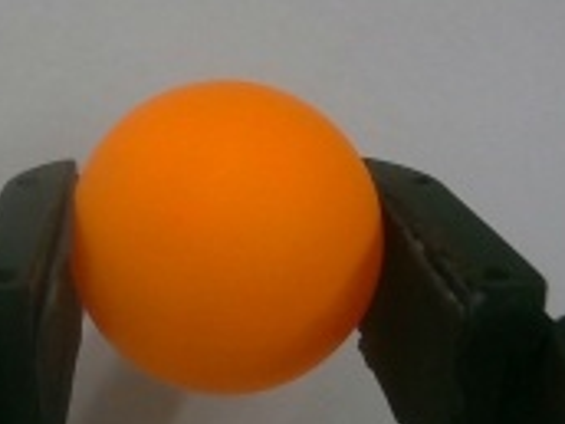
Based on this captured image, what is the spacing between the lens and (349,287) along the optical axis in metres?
0.084

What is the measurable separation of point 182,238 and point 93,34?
10.8 cm

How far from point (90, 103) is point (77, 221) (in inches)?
3.09

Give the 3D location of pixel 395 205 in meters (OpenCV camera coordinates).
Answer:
(0.013, -0.001, 0.091)

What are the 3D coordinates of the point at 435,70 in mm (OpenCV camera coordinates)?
(38, -37, 193)

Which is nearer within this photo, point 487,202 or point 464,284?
point 464,284

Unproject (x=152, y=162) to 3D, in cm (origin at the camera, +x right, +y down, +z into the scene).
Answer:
(-1.5, -0.6, 7.9)

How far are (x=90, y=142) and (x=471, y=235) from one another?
0.095m

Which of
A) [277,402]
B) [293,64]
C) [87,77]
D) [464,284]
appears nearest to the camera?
[464,284]

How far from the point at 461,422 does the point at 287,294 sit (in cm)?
2.2

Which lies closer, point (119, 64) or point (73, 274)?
point (73, 274)

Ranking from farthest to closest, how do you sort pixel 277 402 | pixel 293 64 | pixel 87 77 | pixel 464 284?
pixel 293 64
pixel 87 77
pixel 277 402
pixel 464 284

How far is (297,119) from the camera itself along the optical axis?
8.5 centimetres

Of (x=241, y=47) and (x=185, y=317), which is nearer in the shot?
(x=185, y=317)

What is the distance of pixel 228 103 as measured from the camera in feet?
0.275

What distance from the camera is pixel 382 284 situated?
0.092 metres

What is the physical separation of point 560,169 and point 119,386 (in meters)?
0.120

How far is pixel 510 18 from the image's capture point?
0.695 ft

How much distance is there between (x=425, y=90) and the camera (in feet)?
0.617

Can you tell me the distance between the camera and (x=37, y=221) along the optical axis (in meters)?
0.080

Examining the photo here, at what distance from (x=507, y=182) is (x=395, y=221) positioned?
0.329 ft

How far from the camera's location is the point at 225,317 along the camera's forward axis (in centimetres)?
7.7

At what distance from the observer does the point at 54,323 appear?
78 millimetres
